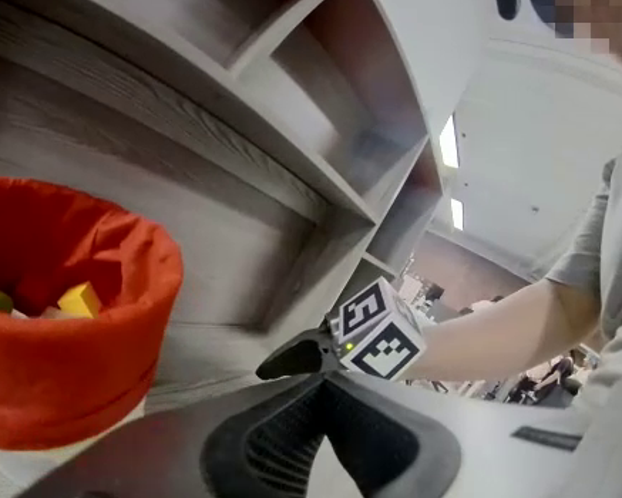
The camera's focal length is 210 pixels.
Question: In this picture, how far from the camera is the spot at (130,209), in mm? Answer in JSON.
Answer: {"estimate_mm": 231}

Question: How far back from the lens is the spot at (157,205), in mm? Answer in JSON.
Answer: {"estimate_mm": 254}

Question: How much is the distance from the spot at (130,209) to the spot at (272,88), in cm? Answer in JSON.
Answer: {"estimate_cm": 26.0}

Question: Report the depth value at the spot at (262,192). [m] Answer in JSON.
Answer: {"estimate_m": 0.353}

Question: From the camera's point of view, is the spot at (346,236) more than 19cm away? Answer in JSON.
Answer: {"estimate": true}

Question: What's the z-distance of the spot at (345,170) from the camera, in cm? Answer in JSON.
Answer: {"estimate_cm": 44.6}

